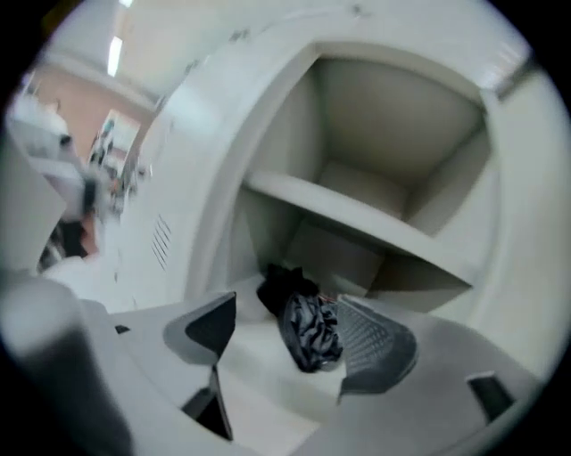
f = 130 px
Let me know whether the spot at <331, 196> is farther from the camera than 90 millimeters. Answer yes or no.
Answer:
Yes.
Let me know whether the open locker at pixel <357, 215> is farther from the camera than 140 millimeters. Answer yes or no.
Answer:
No.
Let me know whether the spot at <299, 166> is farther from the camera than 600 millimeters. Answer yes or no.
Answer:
No.
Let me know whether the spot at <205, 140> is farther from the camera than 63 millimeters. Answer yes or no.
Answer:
Yes.
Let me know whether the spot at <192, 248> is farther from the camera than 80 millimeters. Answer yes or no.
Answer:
Yes.
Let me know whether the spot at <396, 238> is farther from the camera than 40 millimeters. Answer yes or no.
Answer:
Yes.
